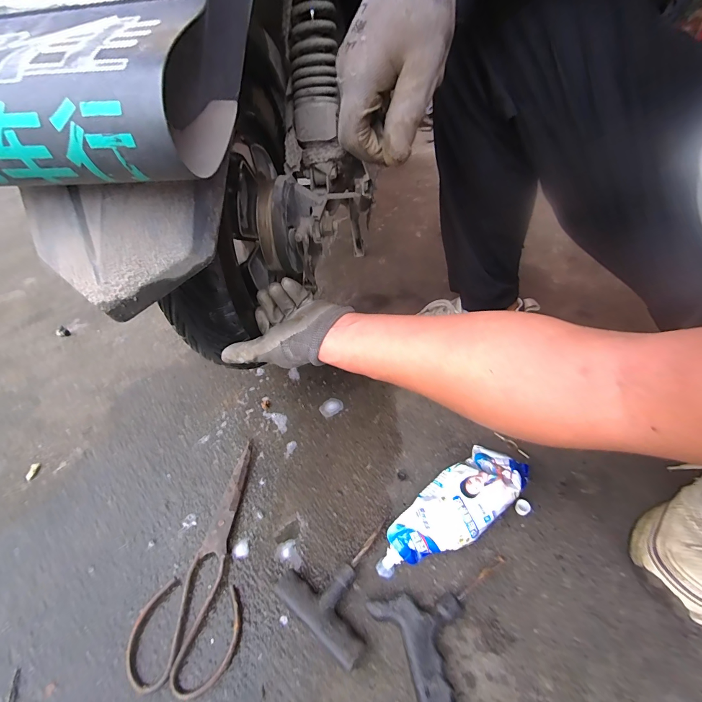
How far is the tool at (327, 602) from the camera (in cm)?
34.9
